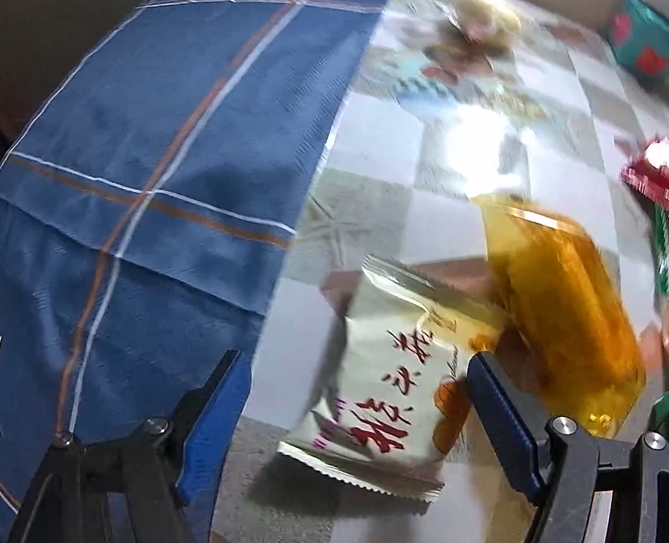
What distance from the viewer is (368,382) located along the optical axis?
0.116 metres

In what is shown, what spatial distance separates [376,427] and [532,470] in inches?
2.31

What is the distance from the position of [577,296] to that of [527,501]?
0.311 ft

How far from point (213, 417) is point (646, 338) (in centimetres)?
21.4

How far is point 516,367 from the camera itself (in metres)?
0.129

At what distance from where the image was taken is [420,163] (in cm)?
17.1

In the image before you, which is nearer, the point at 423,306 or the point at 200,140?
the point at 423,306

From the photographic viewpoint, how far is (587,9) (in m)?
0.236

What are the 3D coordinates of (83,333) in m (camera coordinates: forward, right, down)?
(0.139, -0.126, 0.031)

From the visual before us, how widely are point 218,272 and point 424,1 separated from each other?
0.978 feet

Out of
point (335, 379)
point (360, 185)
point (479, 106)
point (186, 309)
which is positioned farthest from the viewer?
point (479, 106)

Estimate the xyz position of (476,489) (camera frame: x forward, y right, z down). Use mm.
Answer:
(115, 57, 92)

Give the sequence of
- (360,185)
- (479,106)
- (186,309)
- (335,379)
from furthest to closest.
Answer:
(479,106) → (360,185) → (186,309) → (335,379)

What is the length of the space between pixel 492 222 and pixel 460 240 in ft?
0.121

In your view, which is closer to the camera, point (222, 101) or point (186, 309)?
point (186, 309)

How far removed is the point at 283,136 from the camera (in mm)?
177

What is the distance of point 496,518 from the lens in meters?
0.109

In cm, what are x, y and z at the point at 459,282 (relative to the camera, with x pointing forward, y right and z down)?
(14.8, 5.5, 0.5)

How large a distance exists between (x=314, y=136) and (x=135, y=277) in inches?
4.64

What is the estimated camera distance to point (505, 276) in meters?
0.117

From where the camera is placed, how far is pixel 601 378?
0.091 meters

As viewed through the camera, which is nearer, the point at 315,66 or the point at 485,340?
the point at 485,340

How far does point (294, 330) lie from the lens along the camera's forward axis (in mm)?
141
